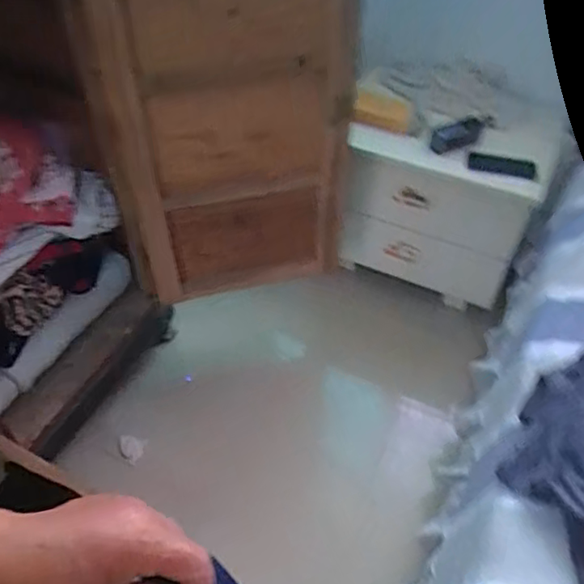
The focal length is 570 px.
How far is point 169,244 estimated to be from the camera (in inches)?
50.77

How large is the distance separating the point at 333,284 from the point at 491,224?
1.540ft

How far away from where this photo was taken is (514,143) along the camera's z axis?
1.44m

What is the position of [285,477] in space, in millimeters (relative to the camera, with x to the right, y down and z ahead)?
(-22, 600, 1851)

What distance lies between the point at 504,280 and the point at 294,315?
0.60 metres

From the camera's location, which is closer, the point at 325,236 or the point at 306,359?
the point at 325,236

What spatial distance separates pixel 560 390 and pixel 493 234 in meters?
0.72

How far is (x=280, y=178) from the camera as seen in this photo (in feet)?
4.09

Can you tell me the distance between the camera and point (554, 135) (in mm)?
1437

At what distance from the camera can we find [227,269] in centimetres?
136.4

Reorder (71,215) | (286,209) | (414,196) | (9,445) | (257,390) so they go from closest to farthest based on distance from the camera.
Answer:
(9,445) → (71,215) → (286,209) → (414,196) → (257,390)

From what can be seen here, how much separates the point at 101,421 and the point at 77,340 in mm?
367

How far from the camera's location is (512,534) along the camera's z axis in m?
0.77

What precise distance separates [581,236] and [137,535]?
1.12 metres

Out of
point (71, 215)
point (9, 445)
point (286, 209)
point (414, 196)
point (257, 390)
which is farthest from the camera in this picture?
point (257, 390)

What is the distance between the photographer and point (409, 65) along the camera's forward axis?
163.6 centimetres

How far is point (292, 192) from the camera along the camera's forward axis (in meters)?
1.27

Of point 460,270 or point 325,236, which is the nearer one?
point 325,236

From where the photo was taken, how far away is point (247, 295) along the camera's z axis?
163.5 cm

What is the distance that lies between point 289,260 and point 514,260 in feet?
1.86

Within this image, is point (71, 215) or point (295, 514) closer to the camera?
point (71, 215)

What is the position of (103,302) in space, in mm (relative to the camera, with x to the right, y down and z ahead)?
(-424, 23, 1286)

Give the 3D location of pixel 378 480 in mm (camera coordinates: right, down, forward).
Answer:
(282, 615, 1871)
